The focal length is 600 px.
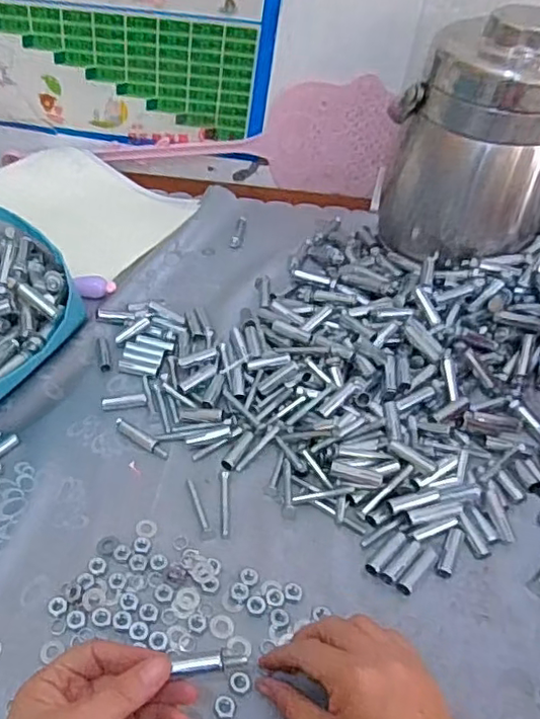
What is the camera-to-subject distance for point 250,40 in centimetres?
74.1

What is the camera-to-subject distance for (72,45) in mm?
743

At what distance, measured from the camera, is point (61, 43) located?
2.433 ft

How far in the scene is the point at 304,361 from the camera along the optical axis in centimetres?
55.4

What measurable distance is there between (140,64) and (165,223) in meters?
0.195

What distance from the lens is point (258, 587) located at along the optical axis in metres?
0.414

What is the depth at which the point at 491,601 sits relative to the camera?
1.433 feet

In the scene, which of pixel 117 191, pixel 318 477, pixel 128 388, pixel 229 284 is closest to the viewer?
pixel 318 477

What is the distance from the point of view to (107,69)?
30.08 inches

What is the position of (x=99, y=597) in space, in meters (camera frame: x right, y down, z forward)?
(-0.119, 0.167, 0.387)

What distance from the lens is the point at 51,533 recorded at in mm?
422

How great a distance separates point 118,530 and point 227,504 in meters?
0.087

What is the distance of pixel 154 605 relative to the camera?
39.1 cm

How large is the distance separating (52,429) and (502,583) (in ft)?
1.205

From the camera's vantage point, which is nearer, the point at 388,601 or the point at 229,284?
the point at 388,601

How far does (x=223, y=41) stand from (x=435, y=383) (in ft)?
1.544

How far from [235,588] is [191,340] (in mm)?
258

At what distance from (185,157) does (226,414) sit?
0.450 metres

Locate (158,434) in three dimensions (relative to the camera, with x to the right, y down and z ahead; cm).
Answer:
(-9.8, 6.8, 50.1)

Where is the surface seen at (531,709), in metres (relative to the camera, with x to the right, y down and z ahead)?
(0.159, 0.222, 0.386)

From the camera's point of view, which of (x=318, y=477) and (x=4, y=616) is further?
(x=318, y=477)

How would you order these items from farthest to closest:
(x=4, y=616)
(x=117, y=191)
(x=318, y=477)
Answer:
(x=117, y=191) > (x=318, y=477) > (x=4, y=616)
